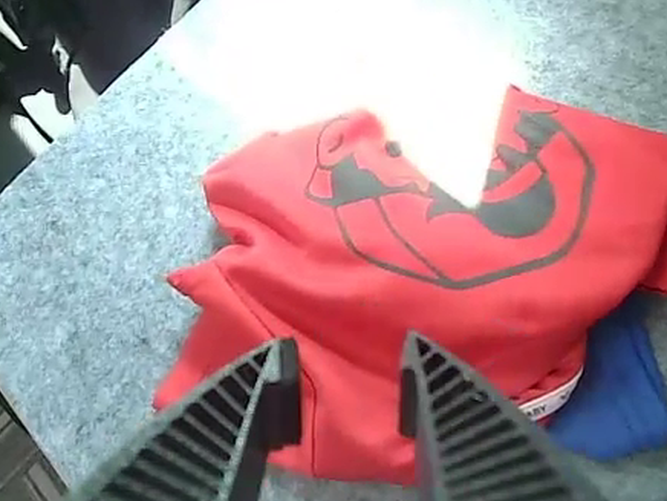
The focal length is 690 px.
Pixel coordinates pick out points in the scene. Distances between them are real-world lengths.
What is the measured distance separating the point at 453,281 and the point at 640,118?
153 millimetres

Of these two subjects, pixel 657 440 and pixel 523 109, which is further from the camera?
pixel 523 109

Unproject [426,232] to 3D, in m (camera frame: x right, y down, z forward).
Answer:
(0.040, -0.008, 0.298)

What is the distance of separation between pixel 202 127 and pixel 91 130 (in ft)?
0.27

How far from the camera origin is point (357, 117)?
1.094 feet

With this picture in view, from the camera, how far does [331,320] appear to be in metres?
0.31

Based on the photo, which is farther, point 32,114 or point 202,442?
point 32,114

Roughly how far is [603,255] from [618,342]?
1.98 inches

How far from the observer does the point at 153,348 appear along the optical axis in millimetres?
380

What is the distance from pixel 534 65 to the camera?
1.269 feet

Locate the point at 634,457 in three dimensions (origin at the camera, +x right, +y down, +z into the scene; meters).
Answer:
(0.129, 0.089, 0.298)

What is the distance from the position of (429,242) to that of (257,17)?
23.8 cm

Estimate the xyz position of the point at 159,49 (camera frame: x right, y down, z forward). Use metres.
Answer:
(-0.117, -0.136, 0.468)

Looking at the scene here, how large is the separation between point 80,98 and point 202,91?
42.8 cm

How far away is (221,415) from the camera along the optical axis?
10.9cm

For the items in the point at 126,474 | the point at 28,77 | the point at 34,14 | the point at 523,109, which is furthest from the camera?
the point at 28,77

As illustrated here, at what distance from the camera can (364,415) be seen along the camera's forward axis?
11.98 inches

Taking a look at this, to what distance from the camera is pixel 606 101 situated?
14.41 inches

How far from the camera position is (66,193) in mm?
439

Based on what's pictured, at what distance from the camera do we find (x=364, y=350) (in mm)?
308

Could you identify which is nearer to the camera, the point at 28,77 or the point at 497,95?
the point at 497,95

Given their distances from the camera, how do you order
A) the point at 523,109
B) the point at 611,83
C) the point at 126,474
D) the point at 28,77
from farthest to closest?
the point at 28,77
the point at 611,83
the point at 523,109
the point at 126,474

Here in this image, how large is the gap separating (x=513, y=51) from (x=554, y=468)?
34.0 centimetres
